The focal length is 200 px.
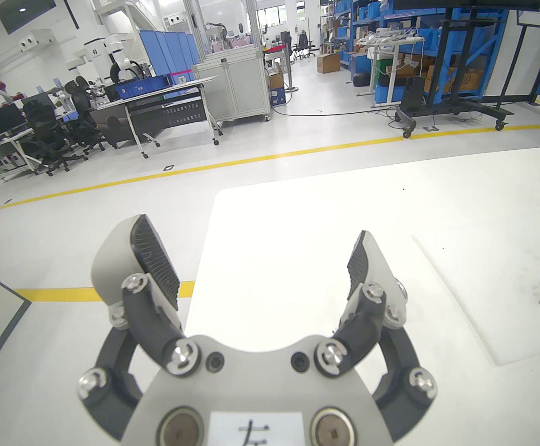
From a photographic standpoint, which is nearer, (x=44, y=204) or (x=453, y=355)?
(x=453, y=355)

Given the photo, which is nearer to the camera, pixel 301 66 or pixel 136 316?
pixel 136 316

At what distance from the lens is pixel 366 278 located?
0.09m

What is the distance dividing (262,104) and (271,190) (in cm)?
280.1

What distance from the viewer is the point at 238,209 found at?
1.444ft

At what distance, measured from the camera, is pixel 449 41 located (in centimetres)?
171.4

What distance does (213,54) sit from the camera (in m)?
2.43

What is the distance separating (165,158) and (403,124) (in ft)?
9.19

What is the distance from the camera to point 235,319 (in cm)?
28.1

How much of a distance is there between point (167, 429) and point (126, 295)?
0.160ft

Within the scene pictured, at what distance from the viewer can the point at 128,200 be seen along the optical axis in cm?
193.8

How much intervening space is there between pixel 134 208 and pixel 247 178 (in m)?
1.07

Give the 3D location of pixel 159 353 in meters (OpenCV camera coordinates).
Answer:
(-0.033, 0.042, 0.063)

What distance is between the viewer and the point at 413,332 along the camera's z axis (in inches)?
9.15

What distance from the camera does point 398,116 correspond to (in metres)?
2.12

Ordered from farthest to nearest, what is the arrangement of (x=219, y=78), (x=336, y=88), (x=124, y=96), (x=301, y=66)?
(x=301, y=66) → (x=336, y=88) → (x=219, y=78) → (x=124, y=96)

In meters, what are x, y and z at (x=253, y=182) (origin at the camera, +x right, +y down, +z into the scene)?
(-0.072, -0.359, 1.783)

